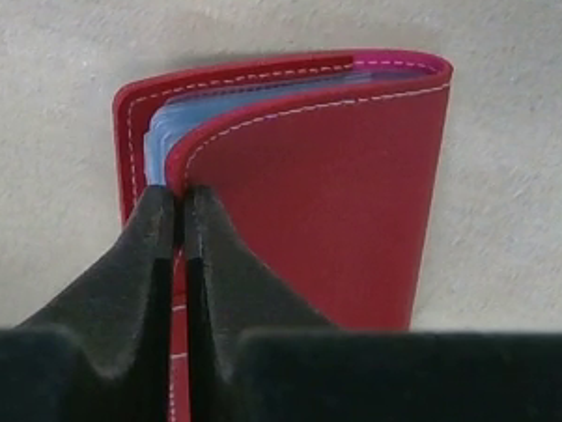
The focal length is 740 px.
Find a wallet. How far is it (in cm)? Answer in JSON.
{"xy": [316, 146], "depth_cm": 16.9}
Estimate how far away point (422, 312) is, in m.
0.21
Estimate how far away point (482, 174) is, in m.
0.19
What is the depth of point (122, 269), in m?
0.10
